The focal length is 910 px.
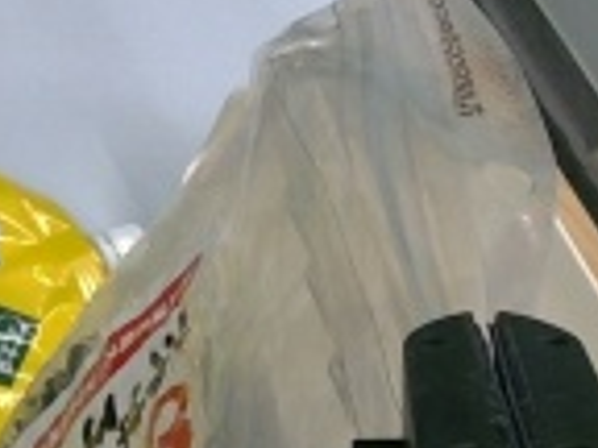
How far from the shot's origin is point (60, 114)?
0.44 metres

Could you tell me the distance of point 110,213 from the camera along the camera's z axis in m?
0.42

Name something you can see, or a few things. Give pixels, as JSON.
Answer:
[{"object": "clear film", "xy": [359, 184]}]

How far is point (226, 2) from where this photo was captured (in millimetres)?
527

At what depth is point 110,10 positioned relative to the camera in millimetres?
487

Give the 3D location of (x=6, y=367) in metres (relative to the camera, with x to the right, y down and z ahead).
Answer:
(-0.108, 0.055, 0.349)

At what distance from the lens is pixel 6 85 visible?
43.5 cm

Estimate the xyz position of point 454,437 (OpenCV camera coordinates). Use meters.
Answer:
(0.014, 0.020, 0.081)

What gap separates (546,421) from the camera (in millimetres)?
83

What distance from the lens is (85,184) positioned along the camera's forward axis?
420mm

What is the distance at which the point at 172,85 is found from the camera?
1.561 ft
